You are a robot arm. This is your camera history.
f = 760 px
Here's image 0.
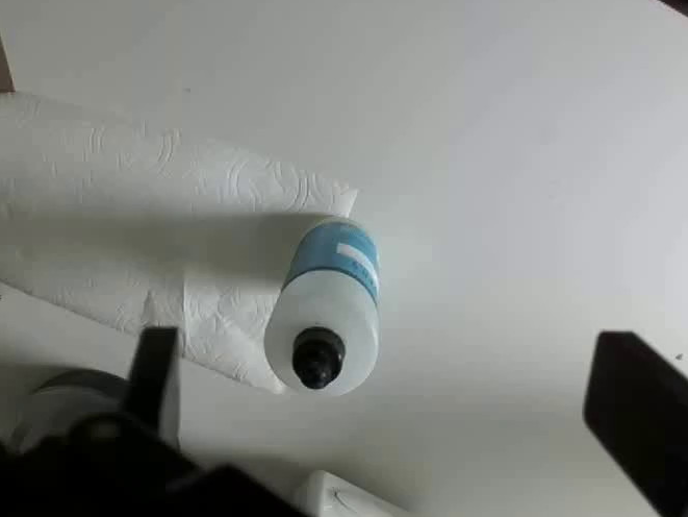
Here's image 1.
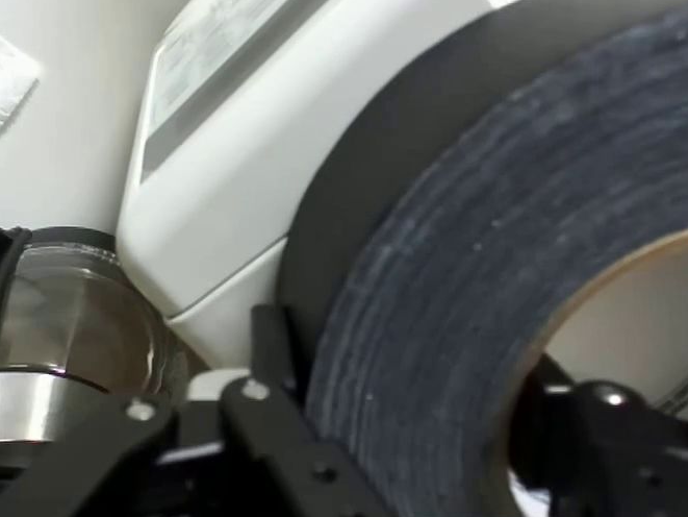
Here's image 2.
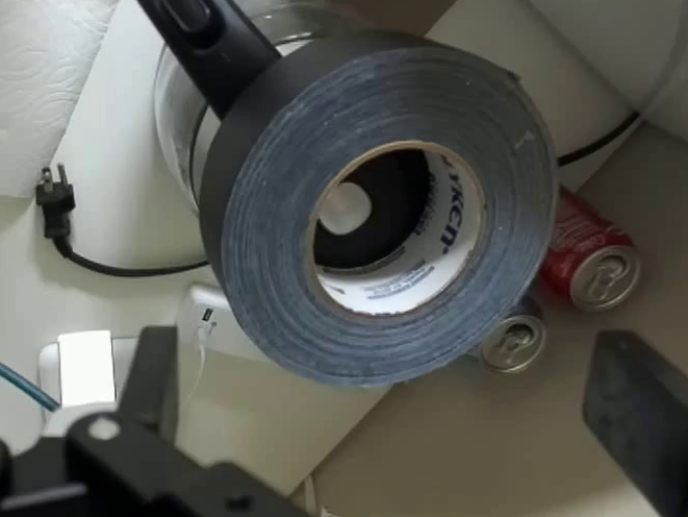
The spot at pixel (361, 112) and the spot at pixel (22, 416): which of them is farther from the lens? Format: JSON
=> {"value": "spot at pixel (22, 416)"}
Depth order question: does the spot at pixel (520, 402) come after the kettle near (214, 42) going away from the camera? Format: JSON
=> {"value": true}
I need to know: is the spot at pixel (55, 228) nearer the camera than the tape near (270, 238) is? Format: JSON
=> {"value": false}
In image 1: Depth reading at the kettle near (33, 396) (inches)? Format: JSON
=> {"value_in": 12.6}
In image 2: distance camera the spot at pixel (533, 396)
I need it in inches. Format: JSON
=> {"value_in": 24.2}
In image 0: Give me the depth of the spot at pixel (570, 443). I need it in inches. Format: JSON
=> {"value_in": 24.0}
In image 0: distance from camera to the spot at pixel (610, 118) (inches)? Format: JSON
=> {"value_in": 21.2}
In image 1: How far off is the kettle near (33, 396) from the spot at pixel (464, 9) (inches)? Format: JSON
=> {"value_in": 9.8}
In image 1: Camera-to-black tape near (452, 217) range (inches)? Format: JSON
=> {"value_in": 4.7}
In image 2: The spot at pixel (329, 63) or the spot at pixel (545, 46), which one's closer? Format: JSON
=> {"value": "spot at pixel (329, 63)"}
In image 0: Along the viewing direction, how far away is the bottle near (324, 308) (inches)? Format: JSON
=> {"value_in": 16.1}
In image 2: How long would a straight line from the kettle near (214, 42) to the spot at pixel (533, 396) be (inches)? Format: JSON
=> {"value_in": 15.8}
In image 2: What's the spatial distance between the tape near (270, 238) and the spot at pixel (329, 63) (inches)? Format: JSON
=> {"value_in": 2.8}
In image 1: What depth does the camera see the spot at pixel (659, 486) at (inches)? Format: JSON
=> {"value_in": 4.0}
